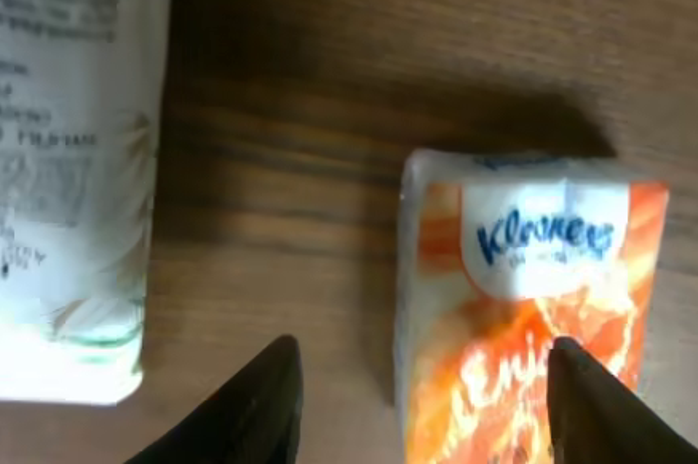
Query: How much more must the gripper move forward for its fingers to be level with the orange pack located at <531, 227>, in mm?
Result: approximately 14 mm
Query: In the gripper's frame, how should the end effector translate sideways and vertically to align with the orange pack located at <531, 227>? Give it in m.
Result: 0.021 m right; 0.021 m up
